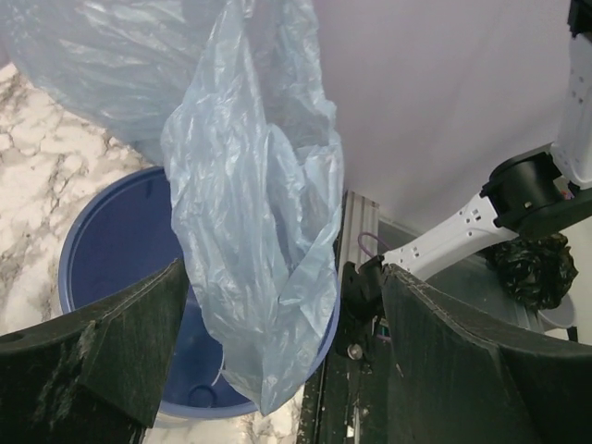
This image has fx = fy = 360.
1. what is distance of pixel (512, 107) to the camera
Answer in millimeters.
662
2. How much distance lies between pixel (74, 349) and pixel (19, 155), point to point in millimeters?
681
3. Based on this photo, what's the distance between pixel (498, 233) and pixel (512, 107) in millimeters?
331
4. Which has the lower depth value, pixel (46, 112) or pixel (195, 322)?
pixel (195, 322)
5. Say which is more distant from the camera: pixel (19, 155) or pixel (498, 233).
pixel (19, 155)
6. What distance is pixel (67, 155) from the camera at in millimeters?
632
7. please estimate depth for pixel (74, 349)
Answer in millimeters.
75
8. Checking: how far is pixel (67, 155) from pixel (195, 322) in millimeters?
377
